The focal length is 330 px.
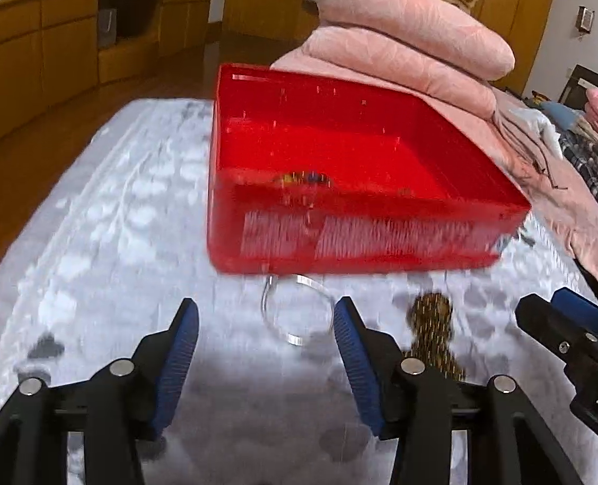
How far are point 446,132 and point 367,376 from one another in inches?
12.64

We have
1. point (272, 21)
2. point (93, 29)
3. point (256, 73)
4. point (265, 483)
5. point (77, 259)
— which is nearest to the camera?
point (265, 483)

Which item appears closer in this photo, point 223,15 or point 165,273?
point 165,273

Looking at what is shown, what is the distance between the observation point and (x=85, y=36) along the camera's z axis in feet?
3.650

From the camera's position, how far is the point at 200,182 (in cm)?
25.2

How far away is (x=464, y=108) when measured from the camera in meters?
0.854

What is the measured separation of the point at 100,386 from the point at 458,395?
9.1 cm

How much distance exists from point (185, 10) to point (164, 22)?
306 mm

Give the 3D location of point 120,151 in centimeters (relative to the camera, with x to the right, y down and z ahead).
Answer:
(-16.4, -8.3, 26.0)

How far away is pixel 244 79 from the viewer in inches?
12.35

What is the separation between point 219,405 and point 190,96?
1.723 metres

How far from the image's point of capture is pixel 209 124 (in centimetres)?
32.8

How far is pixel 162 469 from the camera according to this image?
107 millimetres

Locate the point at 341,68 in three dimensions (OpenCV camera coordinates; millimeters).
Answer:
(134, -498, 842)

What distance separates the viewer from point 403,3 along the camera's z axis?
68.8 cm

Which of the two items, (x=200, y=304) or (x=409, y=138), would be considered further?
(x=409, y=138)

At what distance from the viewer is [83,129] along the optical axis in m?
1.119

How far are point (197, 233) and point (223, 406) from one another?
11.8cm

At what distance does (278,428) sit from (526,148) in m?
0.977

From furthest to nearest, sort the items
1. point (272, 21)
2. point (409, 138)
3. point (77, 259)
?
point (272, 21) → point (409, 138) → point (77, 259)

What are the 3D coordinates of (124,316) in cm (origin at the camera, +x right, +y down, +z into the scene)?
(-9.3, 4.2, 15.4)

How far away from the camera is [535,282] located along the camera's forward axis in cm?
25.8

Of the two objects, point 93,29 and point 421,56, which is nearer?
point 421,56
